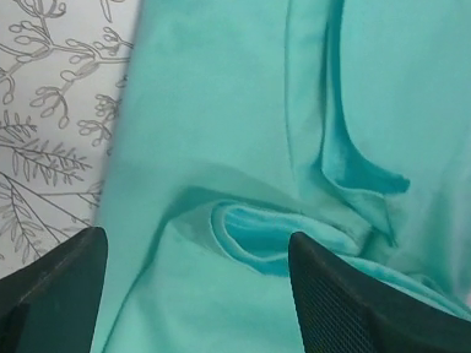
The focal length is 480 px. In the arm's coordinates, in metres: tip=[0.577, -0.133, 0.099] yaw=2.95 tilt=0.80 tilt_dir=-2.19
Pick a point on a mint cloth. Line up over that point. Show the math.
Mint cloth: pixel (350, 68)
Where the gripper would land: (130, 198)
Offset right in the image: about 0.108 m
Offset up in the image: about 0.060 m
Image right, in the arm's axes = (cos(yaw), sin(yaw)) = (cos(2.95), sin(2.95)) = (-0.982, 0.190)
Image up, in the arm's axes = (-sin(yaw), cos(yaw)) = (-0.190, -0.982)
Move = offset right * image right + offset up * image up = 0.108 * (-0.982, 0.190) + 0.060 * (-0.190, -0.982) = (-0.117, -0.038) m
New position = tip + move = (0.577, -0.133) + (-0.117, -0.038) = (0.460, -0.171) m
Distance to move = sqrt((-0.117)^2 + (-0.038)^2) = 0.123 m
Lined up to begin with (within 0.02 m)? 0.123 >= 0.02, so no
